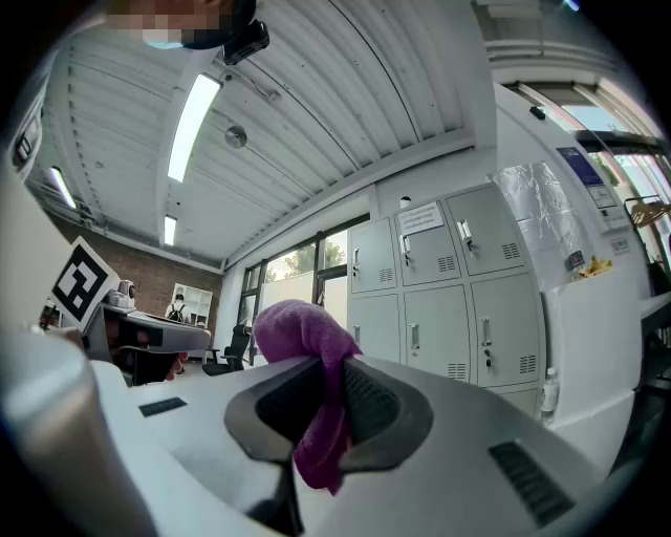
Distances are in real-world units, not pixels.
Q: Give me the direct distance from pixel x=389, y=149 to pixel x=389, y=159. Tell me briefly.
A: 0.13 meters
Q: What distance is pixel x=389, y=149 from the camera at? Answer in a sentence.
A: It's about 1.40 meters away.
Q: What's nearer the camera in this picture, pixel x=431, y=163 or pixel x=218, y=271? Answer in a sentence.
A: Pixel x=431, y=163 is closest.
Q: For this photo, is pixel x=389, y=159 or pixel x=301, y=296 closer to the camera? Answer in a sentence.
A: Pixel x=389, y=159 is closer to the camera.
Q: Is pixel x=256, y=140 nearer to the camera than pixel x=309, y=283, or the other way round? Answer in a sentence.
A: Pixel x=256, y=140 is the nearer one.
